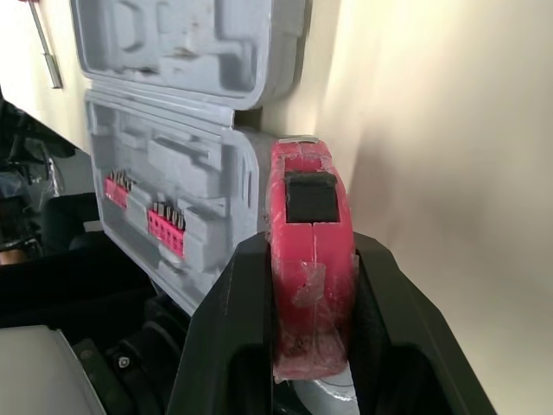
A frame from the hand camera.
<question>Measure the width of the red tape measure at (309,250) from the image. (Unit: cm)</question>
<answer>1.7cm</answer>
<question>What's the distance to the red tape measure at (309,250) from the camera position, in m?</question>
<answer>0.067m</answer>
